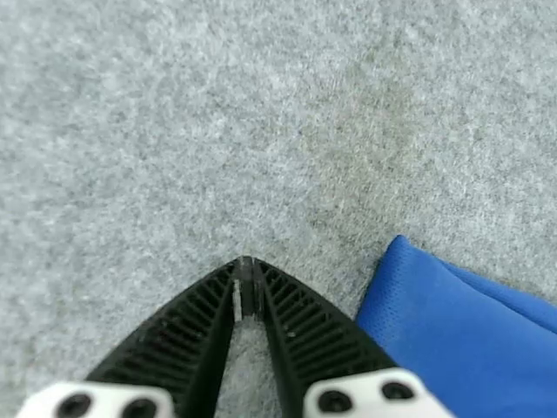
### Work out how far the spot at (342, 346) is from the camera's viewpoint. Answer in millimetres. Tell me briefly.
The spot at (342, 346) lies at roughly 88 mm from the camera.

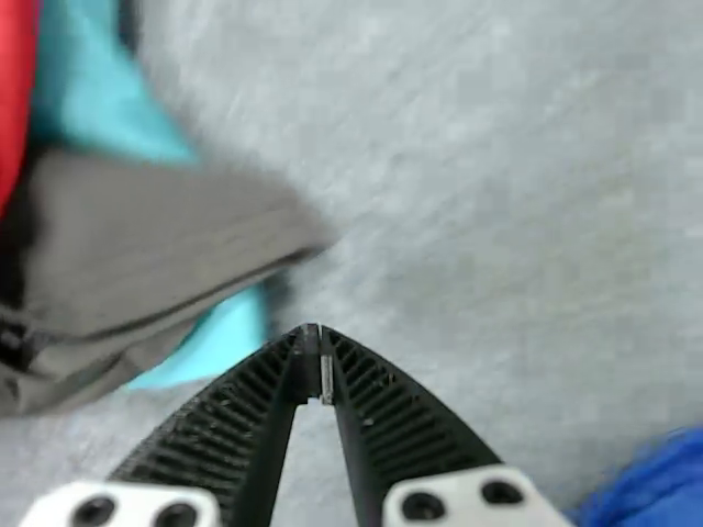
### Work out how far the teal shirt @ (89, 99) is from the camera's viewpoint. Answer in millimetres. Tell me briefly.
The teal shirt @ (89, 99) lies at roughly 156 mm from the camera.

